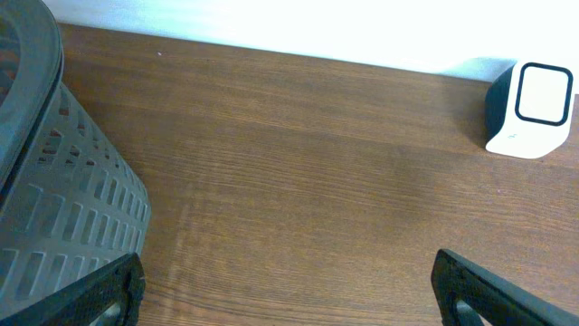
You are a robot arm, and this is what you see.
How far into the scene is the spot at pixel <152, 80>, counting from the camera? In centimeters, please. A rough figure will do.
approx. 49 cm
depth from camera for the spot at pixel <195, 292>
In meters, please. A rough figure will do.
approx. 0.38 m
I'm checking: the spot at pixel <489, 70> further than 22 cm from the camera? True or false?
true
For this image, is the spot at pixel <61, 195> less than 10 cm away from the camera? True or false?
false
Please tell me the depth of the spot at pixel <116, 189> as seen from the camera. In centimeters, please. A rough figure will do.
approx. 29 cm
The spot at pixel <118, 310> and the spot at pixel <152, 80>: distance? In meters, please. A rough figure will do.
approx. 0.48 m
